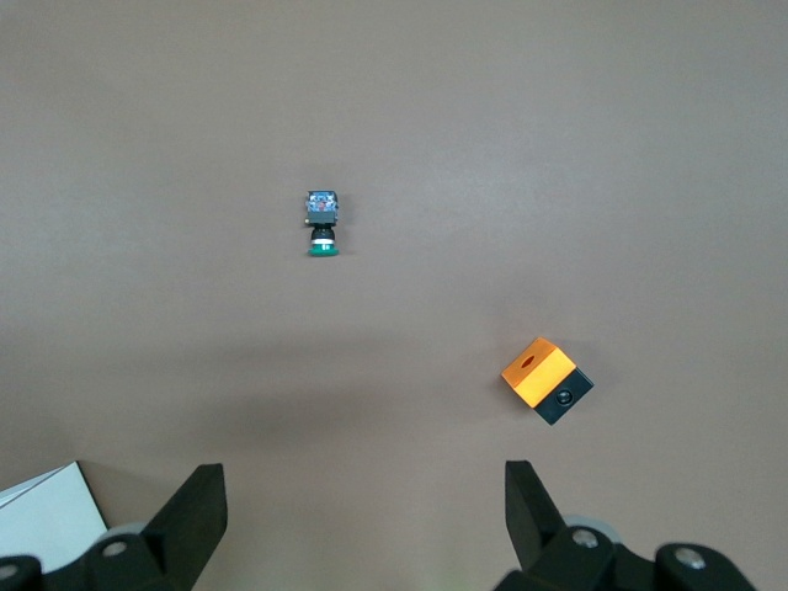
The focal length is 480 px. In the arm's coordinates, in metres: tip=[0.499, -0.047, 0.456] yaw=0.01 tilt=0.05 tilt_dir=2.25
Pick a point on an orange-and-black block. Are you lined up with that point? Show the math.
Orange-and-black block: pixel (546, 378)
Where the gripper would land: (396, 315)
Offset right in the picture ≈ 0.176 m
Offset up in the picture ≈ -0.069 m
Picture right, in the arm's axes = (cos(yaw), sin(yaw)) = (cos(0.01), sin(0.01)) = (1.000, 0.010)
Picture up, in the arm's axes = (-sin(yaw), cos(yaw)) = (-0.010, 1.000)
Move = offset right * picture right + offset up * picture up = 0.176 * (1.000, 0.010) + (-0.069) * (-0.010, 1.000) = (0.177, -0.067) m
Target = tip + move = (0.499, -0.047) + (0.177, -0.067) = (0.676, -0.114) m
Distance to move = sqrt(0.177^2 + (-0.067)^2) = 0.189 m
Lined up (within 0.02 m)? 0.189 >= 0.02, so no
